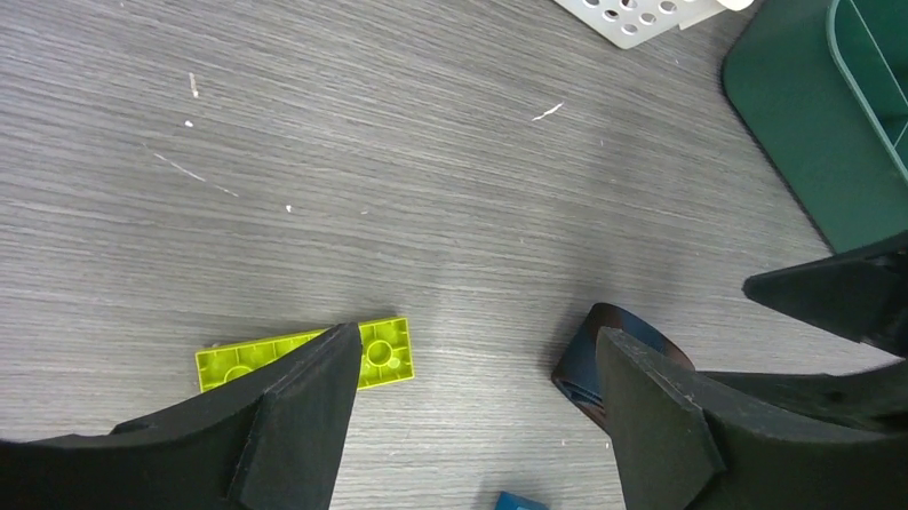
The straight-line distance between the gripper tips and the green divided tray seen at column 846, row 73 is 0.279 metres.
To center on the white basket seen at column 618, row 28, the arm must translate right.
